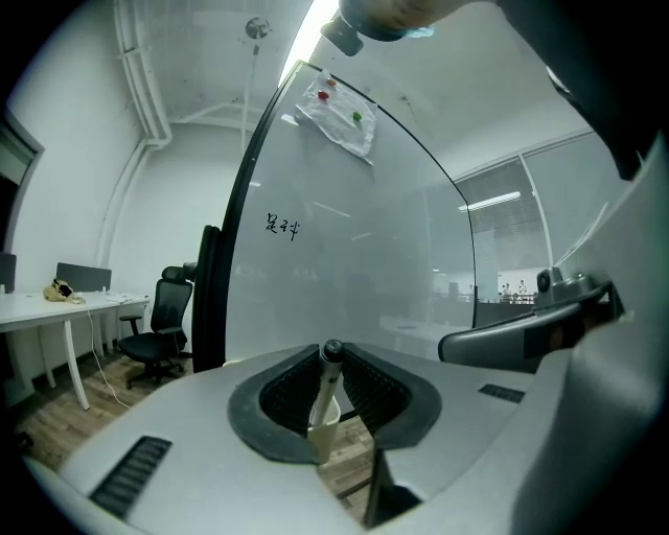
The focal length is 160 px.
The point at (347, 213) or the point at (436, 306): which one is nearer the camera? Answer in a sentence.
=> Of the point at (347, 213) and the point at (436, 306), the shallower in depth is the point at (347, 213).
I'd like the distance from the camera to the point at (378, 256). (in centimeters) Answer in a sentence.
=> The camera is separated from the point at (378, 256) by 30.9 cm.
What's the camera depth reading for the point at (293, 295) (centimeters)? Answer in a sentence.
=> In camera coordinates, the point at (293, 295) has a depth of 21.4 cm.
